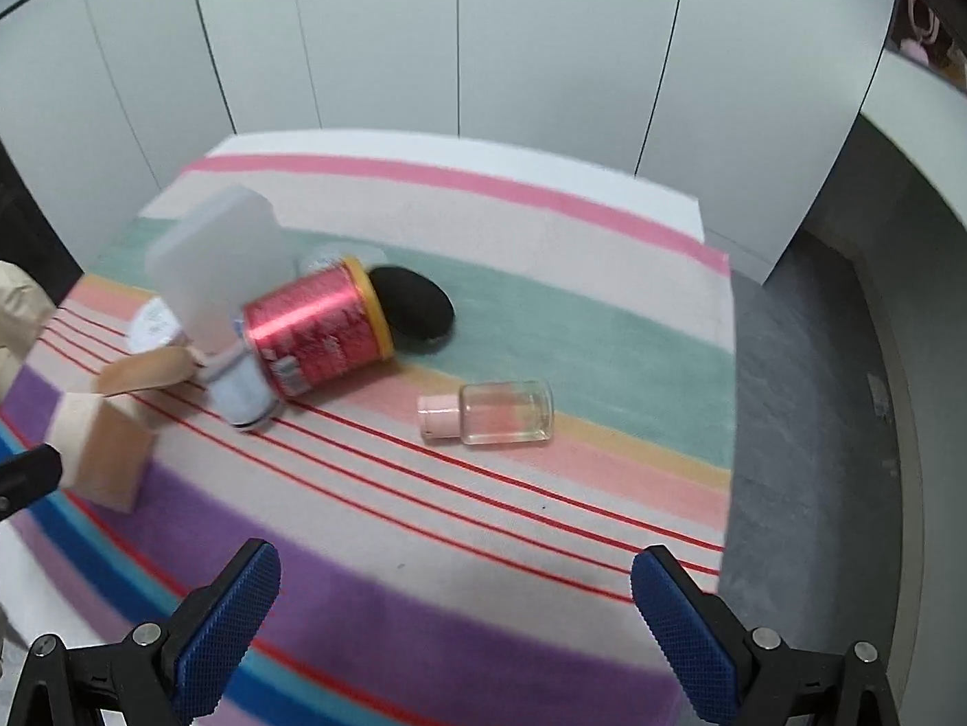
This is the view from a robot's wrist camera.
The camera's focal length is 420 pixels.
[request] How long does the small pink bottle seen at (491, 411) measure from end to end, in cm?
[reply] 6.5 centimetres
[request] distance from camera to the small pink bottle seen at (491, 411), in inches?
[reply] 7.7 inches
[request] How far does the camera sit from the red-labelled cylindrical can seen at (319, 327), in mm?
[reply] 178 millimetres
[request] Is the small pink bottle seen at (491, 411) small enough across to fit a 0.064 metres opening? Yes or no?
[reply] yes
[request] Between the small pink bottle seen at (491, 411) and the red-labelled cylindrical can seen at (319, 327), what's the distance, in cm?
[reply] 8.7 centimetres
